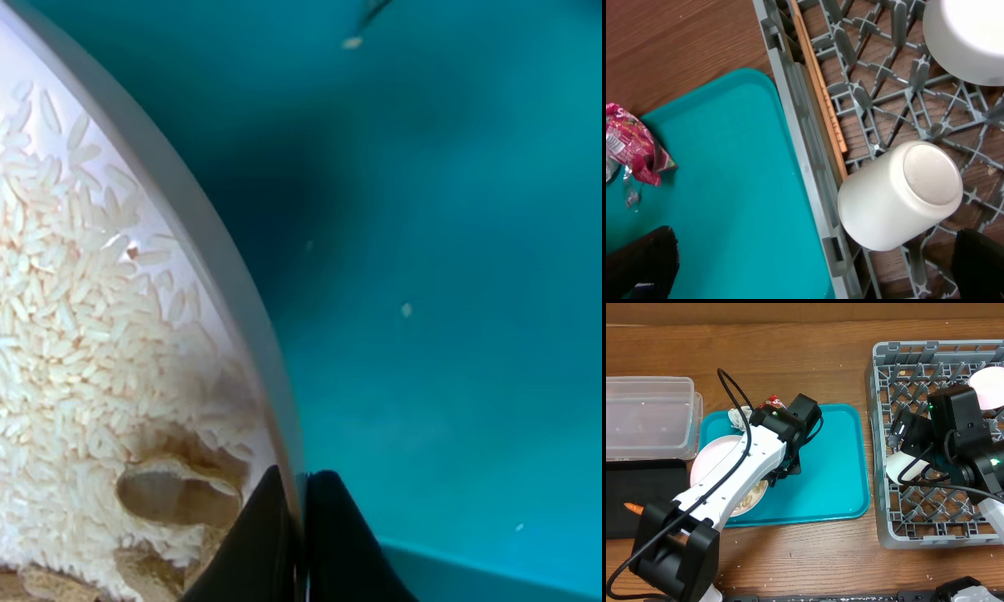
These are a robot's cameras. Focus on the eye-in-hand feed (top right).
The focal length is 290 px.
Q: wrist camera: gripper needs up or down to point at the bowl located at x=1000, y=26? Reply in plain English.
A: In the gripper's camera frame, the direction toward the bowl located at x=1000, y=26 is up.
Q: How far is the white cup located at x=902, y=196 from the end of the gripper fingers in inches? Reply in plain English.
A: The gap between the jaw tips and the white cup located at x=902, y=196 is about 4.4 inches.
Q: how far do the fingers have to go forward to get to the bowl located at x=1000, y=26
In inches, please. Reply in plain English.
A: The approach-axis offset between the TCP and the bowl located at x=1000, y=26 is 5.8 inches.
